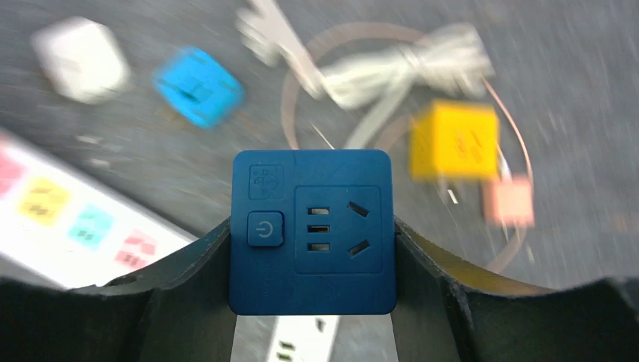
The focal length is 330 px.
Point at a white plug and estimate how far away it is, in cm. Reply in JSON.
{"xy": [83, 62], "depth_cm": 28.9}
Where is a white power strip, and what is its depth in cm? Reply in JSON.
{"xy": [304, 333], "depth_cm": 27.4}
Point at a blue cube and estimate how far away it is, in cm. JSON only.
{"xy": [203, 92], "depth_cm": 29.9}
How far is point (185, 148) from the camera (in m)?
0.308
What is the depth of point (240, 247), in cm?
11.4
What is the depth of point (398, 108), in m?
0.337
